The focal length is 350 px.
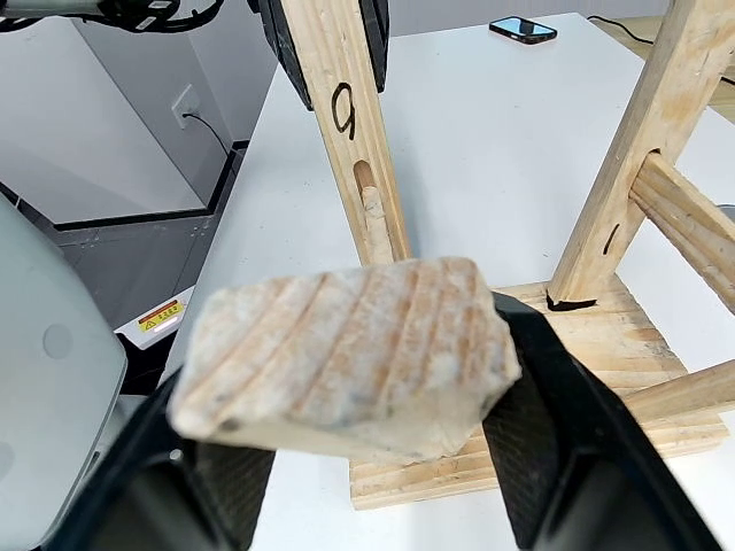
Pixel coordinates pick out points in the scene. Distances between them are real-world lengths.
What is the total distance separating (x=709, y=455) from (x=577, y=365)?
25.7 cm

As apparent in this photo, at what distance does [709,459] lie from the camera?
0.218 m

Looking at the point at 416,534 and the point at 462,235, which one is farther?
the point at 462,235

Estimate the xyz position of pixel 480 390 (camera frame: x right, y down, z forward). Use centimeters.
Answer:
(1.8, 1.7, 5.9)

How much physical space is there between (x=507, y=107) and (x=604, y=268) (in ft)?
1.330

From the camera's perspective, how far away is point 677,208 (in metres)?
0.166

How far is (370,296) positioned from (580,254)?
222 mm

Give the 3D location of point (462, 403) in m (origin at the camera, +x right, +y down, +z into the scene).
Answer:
(0.015, 0.020, 0.061)

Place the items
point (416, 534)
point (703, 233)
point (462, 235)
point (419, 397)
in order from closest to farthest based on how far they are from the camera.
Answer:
1. point (419, 397)
2. point (703, 233)
3. point (416, 534)
4. point (462, 235)

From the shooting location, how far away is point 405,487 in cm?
22.0

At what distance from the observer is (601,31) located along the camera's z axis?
0.695m

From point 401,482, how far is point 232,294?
0.660 feet

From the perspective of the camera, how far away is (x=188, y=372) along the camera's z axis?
0.060 m

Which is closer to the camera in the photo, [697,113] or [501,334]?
[501,334]

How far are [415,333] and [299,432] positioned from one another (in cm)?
2.5

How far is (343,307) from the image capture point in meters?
0.063

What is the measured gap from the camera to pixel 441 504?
0.739 ft

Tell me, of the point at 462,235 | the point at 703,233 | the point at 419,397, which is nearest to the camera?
the point at 419,397

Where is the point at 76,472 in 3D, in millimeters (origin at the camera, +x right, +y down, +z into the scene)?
(-181, 112, 211)

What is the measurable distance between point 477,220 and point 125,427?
0.378m

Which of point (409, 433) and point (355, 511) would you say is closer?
point (409, 433)

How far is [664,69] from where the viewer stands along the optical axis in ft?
0.485

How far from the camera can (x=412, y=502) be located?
22.7 centimetres
